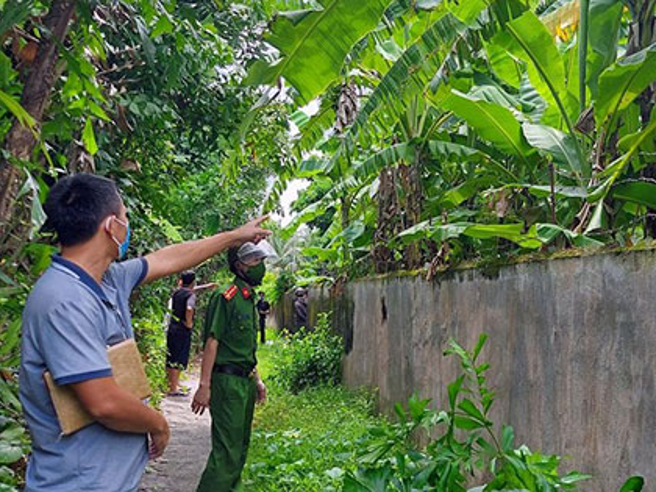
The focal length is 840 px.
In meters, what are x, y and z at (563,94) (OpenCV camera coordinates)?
(1.46, -0.94, 5.20)

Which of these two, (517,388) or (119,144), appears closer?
(517,388)

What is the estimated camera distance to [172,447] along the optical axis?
26.8 ft

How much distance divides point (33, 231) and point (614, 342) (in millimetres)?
2569

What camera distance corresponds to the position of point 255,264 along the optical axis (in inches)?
223

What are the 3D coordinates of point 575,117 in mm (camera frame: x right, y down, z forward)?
(1539, -796, 5199)

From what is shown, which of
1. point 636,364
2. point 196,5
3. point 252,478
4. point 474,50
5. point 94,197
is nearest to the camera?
point 94,197

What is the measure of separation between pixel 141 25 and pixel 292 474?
2927mm

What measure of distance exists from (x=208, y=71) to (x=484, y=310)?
325 cm

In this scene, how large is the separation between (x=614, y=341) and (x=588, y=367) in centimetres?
27

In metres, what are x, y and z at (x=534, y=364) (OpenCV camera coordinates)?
(1.07, 0.61, 4.32)

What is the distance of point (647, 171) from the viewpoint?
4371 millimetres

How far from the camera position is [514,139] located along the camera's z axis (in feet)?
16.9

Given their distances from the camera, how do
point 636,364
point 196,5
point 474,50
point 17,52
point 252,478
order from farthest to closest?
point 196,5 → point 252,478 → point 474,50 → point 17,52 → point 636,364

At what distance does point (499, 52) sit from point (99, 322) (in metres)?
4.75

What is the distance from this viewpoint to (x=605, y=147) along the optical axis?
4613mm

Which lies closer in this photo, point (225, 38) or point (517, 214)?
point (517, 214)

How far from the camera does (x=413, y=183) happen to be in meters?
7.22

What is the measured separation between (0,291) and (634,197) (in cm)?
293

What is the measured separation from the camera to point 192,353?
63.8 ft

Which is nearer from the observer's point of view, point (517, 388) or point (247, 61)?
point (517, 388)

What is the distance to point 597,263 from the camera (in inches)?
146

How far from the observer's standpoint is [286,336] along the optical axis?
15.5 m
